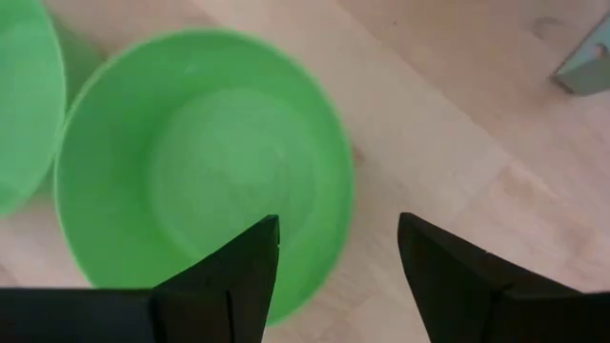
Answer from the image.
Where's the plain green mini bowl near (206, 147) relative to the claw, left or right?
Left.
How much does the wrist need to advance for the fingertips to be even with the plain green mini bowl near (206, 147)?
45 mm.
